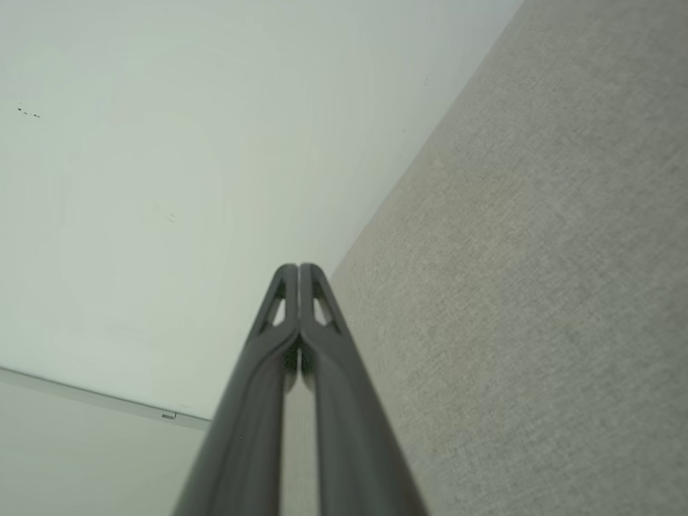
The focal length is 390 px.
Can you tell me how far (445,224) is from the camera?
301mm

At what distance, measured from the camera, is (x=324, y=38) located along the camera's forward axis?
20.16 inches

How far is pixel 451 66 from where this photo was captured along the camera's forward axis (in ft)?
1.779

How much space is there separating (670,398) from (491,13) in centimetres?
51.4

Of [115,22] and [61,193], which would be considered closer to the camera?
[115,22]

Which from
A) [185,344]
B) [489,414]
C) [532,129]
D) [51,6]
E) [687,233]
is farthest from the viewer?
[185,344]

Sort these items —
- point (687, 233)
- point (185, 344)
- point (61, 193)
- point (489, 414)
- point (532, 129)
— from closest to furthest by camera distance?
point (687, 233), point (489, 414), point (532, 129), point (61, 193), point (185, 344)

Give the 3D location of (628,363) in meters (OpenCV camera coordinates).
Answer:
(0.110, 0.041, 0.161)

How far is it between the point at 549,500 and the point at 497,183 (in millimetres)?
177

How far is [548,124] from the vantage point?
0.243 meters

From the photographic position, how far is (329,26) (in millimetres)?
505

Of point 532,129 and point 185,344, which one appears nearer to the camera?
point 532,129

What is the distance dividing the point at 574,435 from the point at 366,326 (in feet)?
0.674

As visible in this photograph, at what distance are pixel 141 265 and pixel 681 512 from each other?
775 mm

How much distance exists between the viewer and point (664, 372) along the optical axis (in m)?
0.151

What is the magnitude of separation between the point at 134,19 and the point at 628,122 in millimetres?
569

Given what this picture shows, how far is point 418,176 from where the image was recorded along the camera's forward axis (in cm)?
38.2

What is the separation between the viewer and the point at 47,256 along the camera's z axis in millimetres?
695

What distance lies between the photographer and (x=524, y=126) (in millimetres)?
263

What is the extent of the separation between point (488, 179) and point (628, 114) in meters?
0.089

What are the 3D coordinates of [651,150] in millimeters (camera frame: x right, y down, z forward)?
(134, -47, 182)

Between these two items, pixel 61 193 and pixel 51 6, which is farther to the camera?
pixel 61 193

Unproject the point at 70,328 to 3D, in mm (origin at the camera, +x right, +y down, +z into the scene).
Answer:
(-622, 162, 812)
